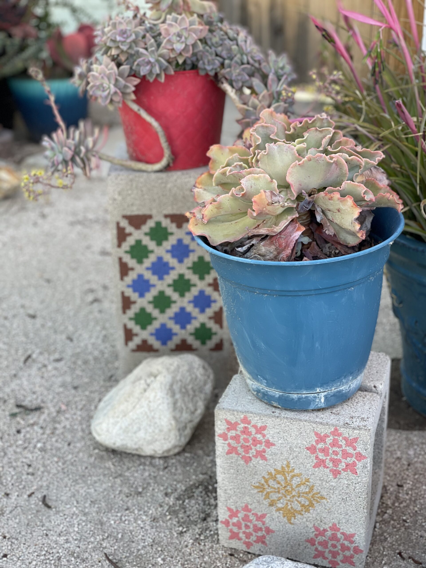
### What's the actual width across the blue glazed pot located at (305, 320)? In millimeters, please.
~285 millimeters

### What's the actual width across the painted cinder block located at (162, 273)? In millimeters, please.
~169 millimeters

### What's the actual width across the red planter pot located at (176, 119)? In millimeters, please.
~182 millimeters

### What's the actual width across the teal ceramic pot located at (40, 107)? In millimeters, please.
~239 millimeters

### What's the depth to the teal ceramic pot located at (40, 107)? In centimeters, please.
~296.9 centimeters

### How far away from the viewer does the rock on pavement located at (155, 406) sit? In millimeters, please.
~1526 millimeters

